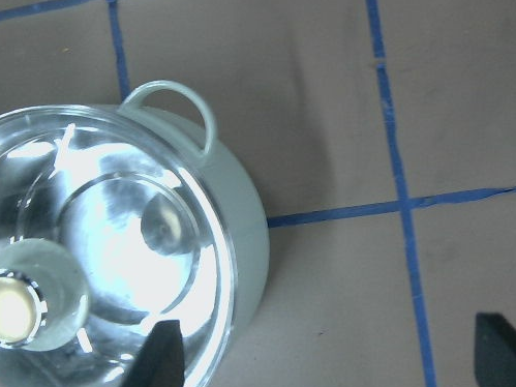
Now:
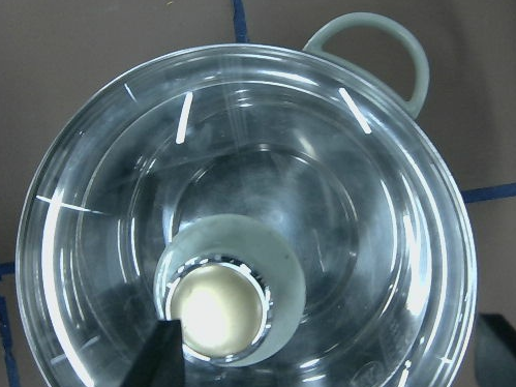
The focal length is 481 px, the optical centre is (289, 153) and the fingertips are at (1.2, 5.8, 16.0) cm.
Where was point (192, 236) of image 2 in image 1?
[8, 252]
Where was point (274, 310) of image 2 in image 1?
[53, 316]
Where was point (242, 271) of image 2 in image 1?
[28, 286]
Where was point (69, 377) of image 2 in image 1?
out of view
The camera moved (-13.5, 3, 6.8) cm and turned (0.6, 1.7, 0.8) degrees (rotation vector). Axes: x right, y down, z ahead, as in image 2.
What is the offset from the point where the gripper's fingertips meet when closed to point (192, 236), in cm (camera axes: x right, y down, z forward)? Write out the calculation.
Same point in image 1: (8, 252)
Lens distortion: small
Without the rotation = (8, 252) rotated by (-0.6, -1.7, -0.8) degrees = (-11, 263)
Parallax in x = -11 - 192 = -203 px
Pixels from centre = -11 - 289 = -300 px
Depth = (focal length × move right - pixels from centre × move ahead) / parallax = (481 × (-13.5) - (-300) × 6.8) / (-203) = (-6493.5 - (-2040)) / (-203) = -4453.5 / (-203) = 21.9 cm
Right of the camera = (x - centre x) × depth / focal length = (192 - 289) × 21.9 / 481 = -4.4 cm
Down from the camera = (y - centre y) × depth / focal length = (236 - 153) × 21.9 / 481 = 3.8 cm
Offset = (right, down, depth) - fingertips = (-4.4, 3.8, 21.9) - (1.2, 5.8, 16.0) = (-5.6, -2.0, 5.9) cm
Would closing now pinch that exact spot? no
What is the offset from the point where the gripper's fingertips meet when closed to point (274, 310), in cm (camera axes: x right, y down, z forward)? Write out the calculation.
Same point in image 1: (53, 316)
Lens distortion: small
Without the rotation = (53, 316) rotated by (-0.6, -1.7, -0.8) degrees = (37, 328)
Parallax in x = 37 - 274 = -237 px
Pixels from centre = 37 - 289 = -252 px
Depth = (focal length × move right - pixels from centre × move ahead) / parallax = (481 × (-13.5) - (-252) × 6.8) / (-237) = (-6493.5 - (-1713.6)) / (-237) = -4779.9 / (-237) = 20.2 cm
Right of the camera = (x - centre x) × depth / focal length = (274 - 289) × 20.2 / 481 = -0.6 cm
Down from the camera = (y - centre y) × depth / focal length = (310 - 153) × 20.2 / 481 = 6.6 cm
Offset = (right, down, depth) - fingertips = (-0.6, 6.6, 20.2) - (1.2, 5.8, 16.0) = (-1.8, 0.8, 4.2) cm
Would closing now pinch that exact spot? no
